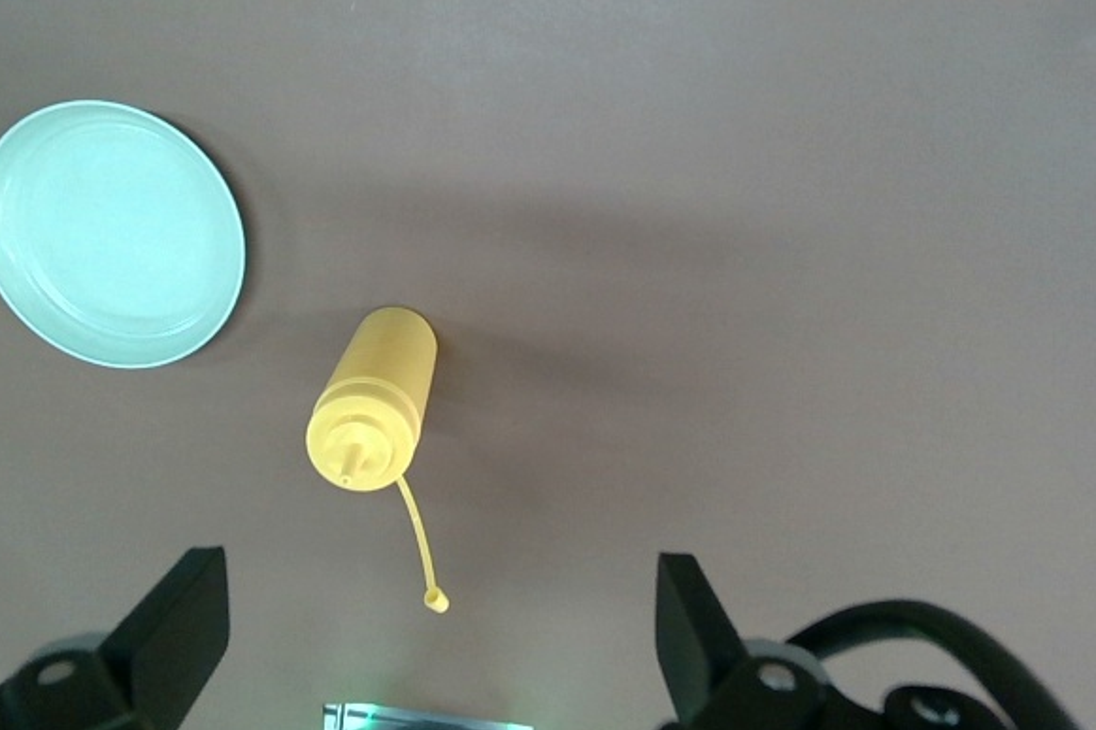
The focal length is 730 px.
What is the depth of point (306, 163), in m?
0.531
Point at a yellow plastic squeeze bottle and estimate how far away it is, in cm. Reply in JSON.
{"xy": [365, 427], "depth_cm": 40.5}
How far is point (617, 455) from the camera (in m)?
0.591
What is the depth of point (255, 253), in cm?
55.3
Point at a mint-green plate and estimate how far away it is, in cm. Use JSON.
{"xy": [108, 219], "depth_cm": 54.4}
